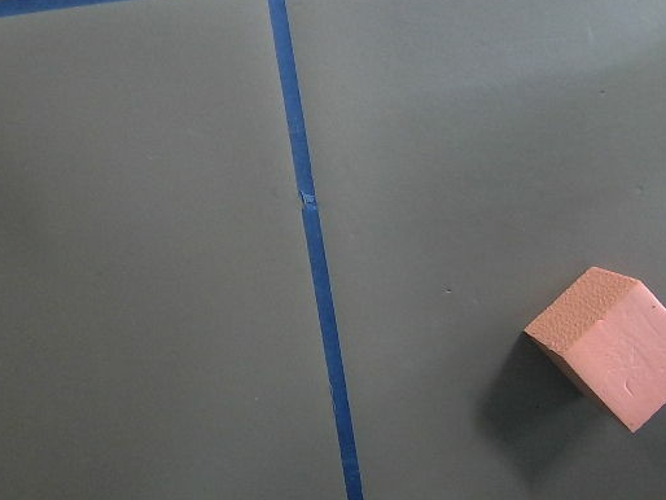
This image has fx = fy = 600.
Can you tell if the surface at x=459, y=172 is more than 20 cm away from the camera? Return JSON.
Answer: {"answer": true}
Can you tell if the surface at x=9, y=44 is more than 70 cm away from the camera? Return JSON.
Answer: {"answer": false}
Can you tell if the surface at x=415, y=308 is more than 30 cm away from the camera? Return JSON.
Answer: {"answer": true}
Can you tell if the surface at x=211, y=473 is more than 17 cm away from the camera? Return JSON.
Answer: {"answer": true}
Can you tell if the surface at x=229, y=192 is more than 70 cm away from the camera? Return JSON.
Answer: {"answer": false}
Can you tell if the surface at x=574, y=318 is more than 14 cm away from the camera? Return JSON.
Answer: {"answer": true}
